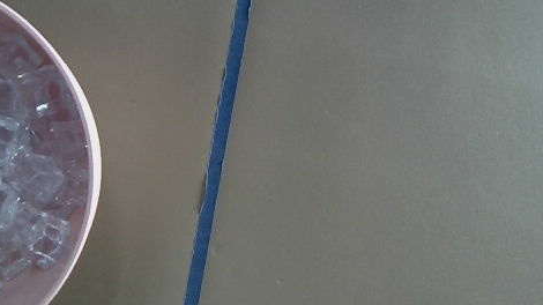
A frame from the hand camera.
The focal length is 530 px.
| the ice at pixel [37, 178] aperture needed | 3.0 centimeters |
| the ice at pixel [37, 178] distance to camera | 31.5 centimeters |
